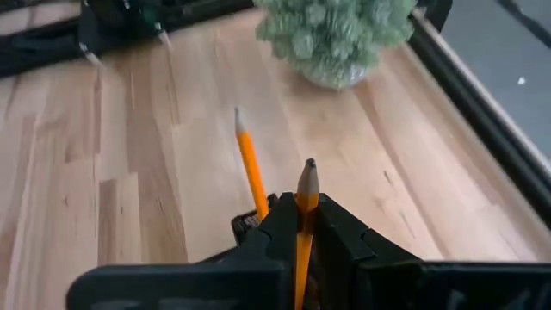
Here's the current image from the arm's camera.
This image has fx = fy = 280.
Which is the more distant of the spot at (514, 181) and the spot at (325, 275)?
spot at (514, 181)

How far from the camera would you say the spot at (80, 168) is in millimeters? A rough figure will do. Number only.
317

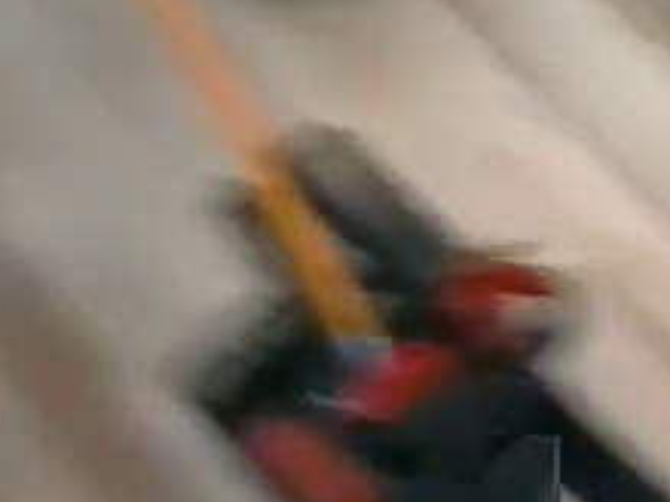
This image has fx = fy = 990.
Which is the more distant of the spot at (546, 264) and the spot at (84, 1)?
spot at (84, 1)

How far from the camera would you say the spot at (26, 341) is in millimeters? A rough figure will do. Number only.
458

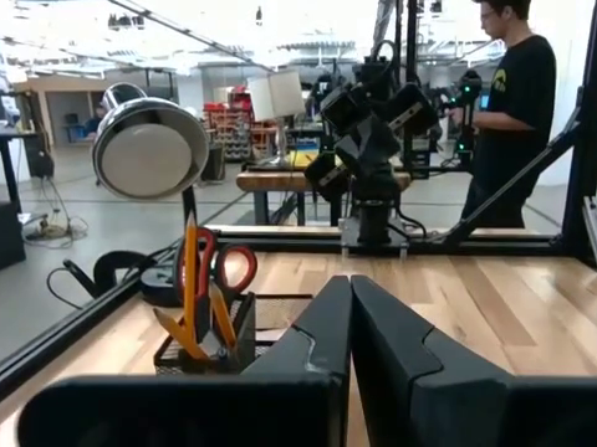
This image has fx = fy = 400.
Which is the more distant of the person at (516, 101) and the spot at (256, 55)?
spot at (256, 55)

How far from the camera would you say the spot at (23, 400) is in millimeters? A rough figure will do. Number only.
397

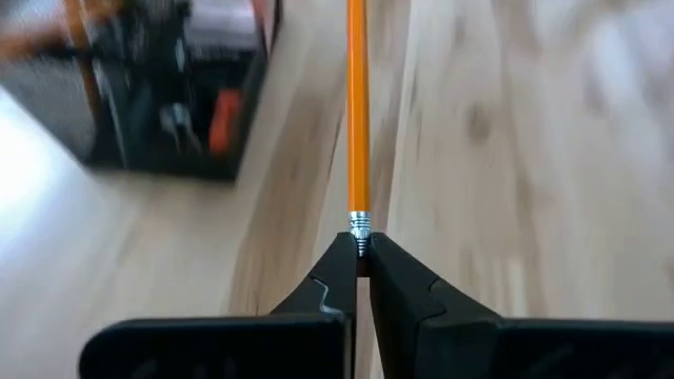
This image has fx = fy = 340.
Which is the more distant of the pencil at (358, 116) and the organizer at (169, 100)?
organizer

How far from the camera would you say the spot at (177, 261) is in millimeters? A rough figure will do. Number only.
206

